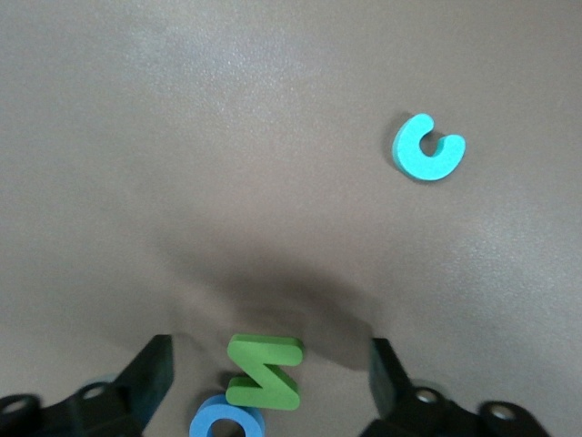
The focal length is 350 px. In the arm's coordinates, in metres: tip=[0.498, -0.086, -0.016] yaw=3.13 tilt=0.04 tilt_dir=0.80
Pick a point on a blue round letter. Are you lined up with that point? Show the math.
Blue round letter: at (225, 421)
Spot straight below the gripper: (271, 355)
Offset right in the image ≈ -0.021 m
Offset up in the image ≈ -0.027 m
Image right, in the arm's axes = (cos(yaw), sin(yaw)) = (cos(3.13), sin(3.13)) = (-1.000, 0.012)
Image up, in the arm's axes = (-sin(yaw), cos(yaw)) = (-0.012, -1.000)
Move = offset right × image right + offset up × image up = -0.021 × (-1.000, 0.012) + (-0.027) × (-0.012, -1.000) = (0.021, 0.027) m
Goal = tip + move = (0.498, -0.086) + (0.021, 0.027) = (0.519, -0.059) m
Length of the move = √(0.021² + 0.027²) = 0.034 m
Lined up (within 0.02 m)? 0.034 ≥ 0.02, so no
